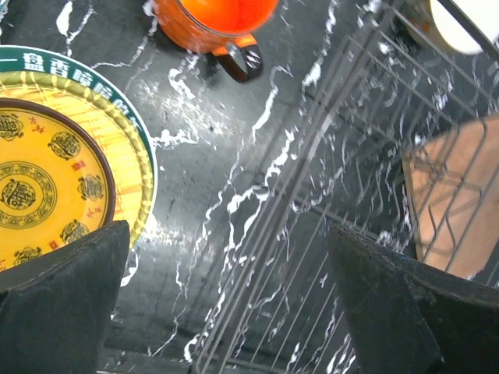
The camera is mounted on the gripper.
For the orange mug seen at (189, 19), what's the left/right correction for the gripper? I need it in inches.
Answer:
Left: 1.1 inches
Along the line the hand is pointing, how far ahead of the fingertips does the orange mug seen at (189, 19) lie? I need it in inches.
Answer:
Approximately 6.4 inches
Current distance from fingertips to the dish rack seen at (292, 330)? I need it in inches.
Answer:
Approximately 12.6 inches
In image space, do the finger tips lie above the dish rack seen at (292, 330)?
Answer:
Yes
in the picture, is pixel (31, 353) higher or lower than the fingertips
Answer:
Lower
